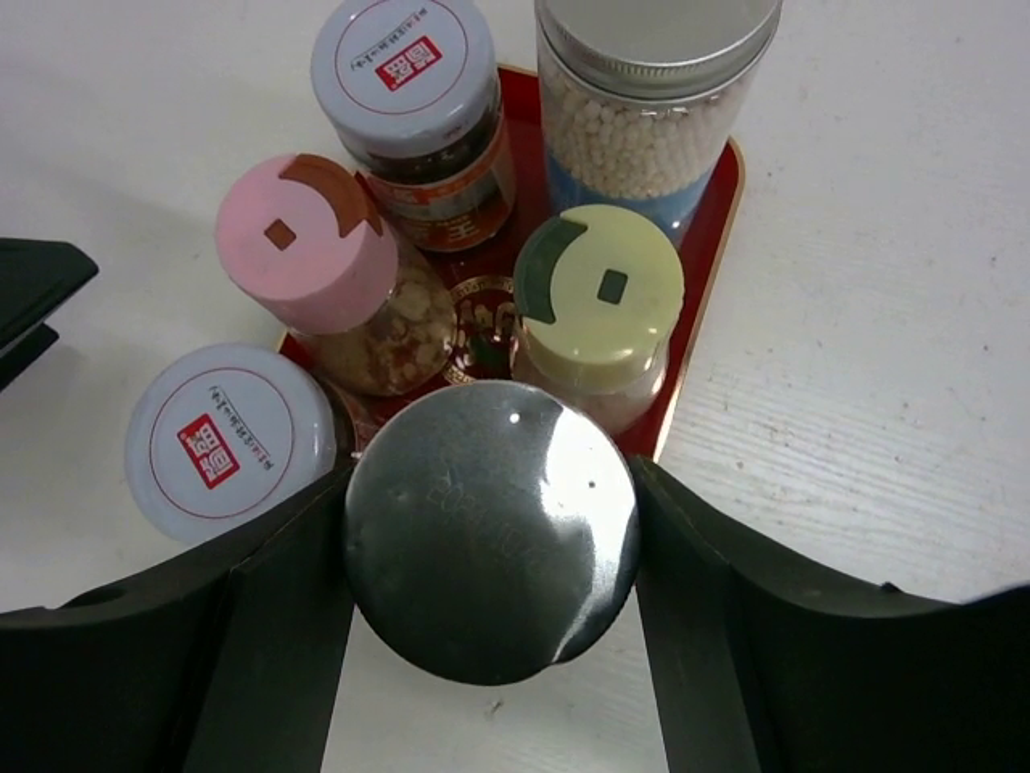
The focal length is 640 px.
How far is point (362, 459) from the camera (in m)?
0.118
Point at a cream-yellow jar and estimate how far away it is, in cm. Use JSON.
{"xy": [601, 289], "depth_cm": 17.1}
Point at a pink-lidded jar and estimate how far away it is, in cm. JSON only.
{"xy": [306, 242], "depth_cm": 18.0}
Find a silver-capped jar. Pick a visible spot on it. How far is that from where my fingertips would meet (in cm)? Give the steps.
Where the fingertips would meet: pixel (496, 474), depth ≈ 14.9 cm
Silver-capped jar: pixel (482, 562), depth ≈ 10.8 cm
Forward = object depth - fingertip depth = 10.8 - 14.9 = -4.1 cm
Right of the fingertips ≈ -0.1 cm
Down from the fingertips ≈ 1.0 cm
Distance = √(forward² + right² + down²) = √((-4.1)² + (-0.1)² + 1.0²) = 4.2 cm
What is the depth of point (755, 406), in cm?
27.0
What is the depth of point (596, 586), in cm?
10.8
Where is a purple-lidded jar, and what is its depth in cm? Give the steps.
Pixel: (403, 74)
Edge pixels: (339, 137), (501, 108)
Apparent size = √((501 - 339)² + (137 - 108)²) = 165 px
True size ≈ 5.6 cm
Distance = focal length · true size / apparent size = 640 · 5.6 / 165 = 21.7 cm
